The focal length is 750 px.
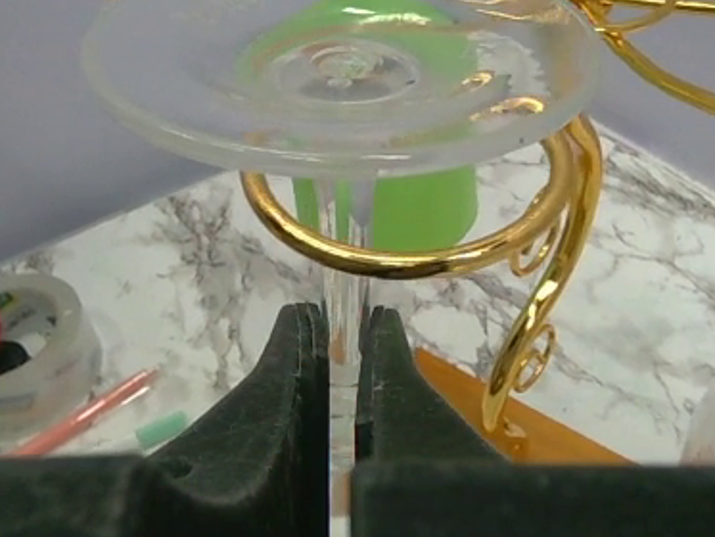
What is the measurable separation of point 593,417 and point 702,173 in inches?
10.57

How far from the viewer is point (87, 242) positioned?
0.627 meters

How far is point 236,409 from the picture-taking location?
0.094 m

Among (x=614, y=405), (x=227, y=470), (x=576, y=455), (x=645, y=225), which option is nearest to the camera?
(x=227, y=470)

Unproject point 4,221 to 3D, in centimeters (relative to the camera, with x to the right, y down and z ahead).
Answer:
(-29.8, -4.0, 64.0)

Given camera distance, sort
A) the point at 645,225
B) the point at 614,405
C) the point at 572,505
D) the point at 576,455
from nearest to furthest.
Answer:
the point at 572,505 → the point at 576,455 → the point at 614,405 → the point at 645,225

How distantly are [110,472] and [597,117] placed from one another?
717 millimetres

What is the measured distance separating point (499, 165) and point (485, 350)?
20.4cm

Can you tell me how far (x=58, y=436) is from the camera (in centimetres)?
48.5

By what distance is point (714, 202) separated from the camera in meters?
0.595

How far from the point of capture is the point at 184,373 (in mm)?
521

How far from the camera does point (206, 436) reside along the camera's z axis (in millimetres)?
85

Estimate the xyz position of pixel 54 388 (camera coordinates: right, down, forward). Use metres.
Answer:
(-0.195, 0.077, 0.494)

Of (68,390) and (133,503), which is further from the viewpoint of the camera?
(68,390)

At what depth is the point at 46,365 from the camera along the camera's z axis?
19.16 inches

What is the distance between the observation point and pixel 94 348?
531 millimetres

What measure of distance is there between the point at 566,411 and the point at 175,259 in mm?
319

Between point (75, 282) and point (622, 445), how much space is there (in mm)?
415

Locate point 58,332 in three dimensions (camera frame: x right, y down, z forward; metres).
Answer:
(-0.195, 0.042, 0.499)

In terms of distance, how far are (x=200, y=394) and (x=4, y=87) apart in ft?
0.940

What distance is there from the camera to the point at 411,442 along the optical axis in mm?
82

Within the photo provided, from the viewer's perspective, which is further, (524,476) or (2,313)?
(2,313)

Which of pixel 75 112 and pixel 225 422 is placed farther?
pixel 75 112
